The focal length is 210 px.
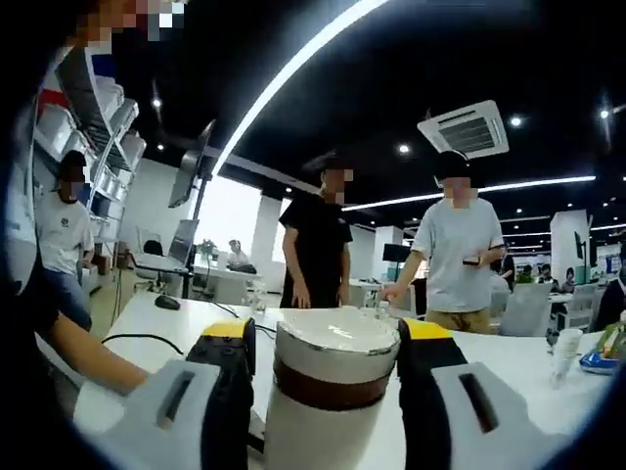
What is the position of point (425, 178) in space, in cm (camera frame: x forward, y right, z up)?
(362.7, 199.6, 95.4)

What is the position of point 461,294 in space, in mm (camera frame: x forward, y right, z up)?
(830, 687, -336)

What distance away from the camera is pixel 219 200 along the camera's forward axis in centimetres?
412.0

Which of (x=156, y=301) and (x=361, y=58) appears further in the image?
(x=361, y=58)

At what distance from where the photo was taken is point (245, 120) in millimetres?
2320

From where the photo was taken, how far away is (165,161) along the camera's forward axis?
342.1 cm

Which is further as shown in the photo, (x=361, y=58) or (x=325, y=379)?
(x=361, y=58)

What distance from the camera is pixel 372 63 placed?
1.59 m

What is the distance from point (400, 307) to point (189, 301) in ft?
7.17

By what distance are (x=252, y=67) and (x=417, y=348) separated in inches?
106.18

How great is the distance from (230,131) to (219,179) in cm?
151.0

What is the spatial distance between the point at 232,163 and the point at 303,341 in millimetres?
4356

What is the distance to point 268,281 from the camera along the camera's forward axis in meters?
4.56

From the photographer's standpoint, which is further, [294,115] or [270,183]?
[270,183]

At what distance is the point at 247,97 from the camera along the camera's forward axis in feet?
7.41

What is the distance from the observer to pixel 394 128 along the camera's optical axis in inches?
101.05

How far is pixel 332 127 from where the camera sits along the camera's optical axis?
2821mm
